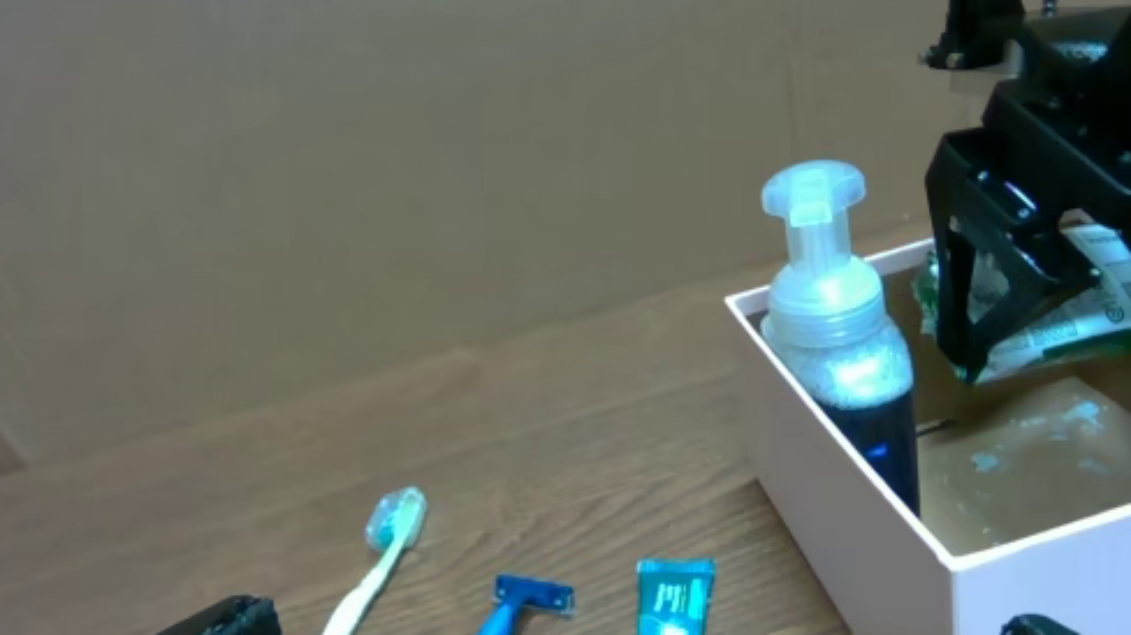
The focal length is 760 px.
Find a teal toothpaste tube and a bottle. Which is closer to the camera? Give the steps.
Teal toothpaste tube: pixel (675, 582), depth ≈ 33.1 cm
Bottle: pixel (830, 334), depth ≈ 27.1 cm
Comparison: 27.1 < 33.1
Answer: bottle
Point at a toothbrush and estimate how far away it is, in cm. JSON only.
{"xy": [392, 527], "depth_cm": 41.0}
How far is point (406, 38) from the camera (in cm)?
50.3
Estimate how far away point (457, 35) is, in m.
0.51
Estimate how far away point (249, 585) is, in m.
0.41
